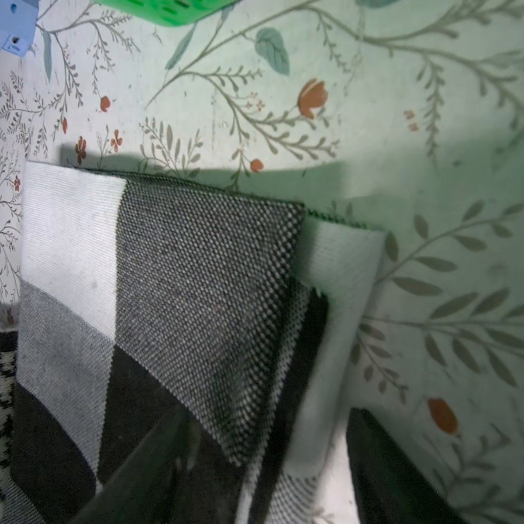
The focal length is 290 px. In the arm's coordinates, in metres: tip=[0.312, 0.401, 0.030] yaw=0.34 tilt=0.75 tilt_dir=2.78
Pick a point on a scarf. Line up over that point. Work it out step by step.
Scarf: at (181, 280)
Where the gripper would land: (274, 425)
Gap right in the image ~ -0.041 m
Gap up in the image ~ 0.041 m
Image right, in the arm's axes = (cos(yaw), sin(yaw)) = (cos(0.34), sin(0.34)) = (0.943, 0.333)
Image up, in the arm's axes = (-sin(yaw), cos(yaw)) = (-0.333, 0.943)
Move = gap right * image right + gap up * image up = -0.041 * (0.943, 0.333) + 0.041 * (-0.333, 0.943) = (-0.052, 0.025) m
Target = tip + move = (0.312, 0.401) + (-0.052, 0.025) = (0.260, 0.426) m
Length of the move = sqrt((-0.052)**2 + 0.025**2) = 0.058 m
Lined up to begin with (within 0.02 m)? 0.058 >= 0.02, so no
